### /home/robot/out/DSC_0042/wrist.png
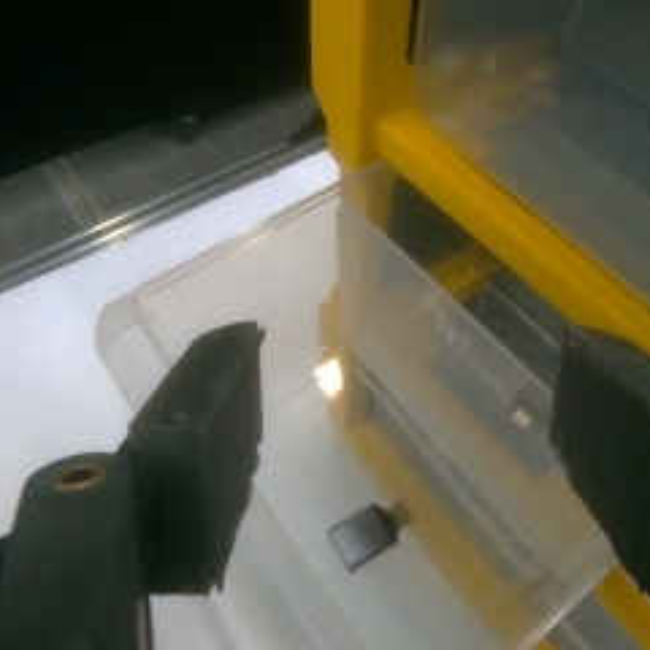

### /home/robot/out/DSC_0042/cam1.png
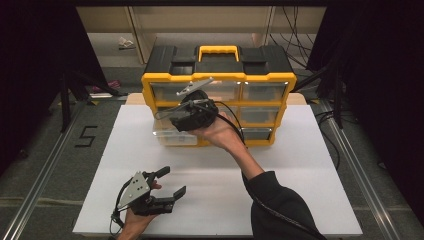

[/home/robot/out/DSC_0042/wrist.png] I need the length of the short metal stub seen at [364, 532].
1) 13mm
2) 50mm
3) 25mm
3
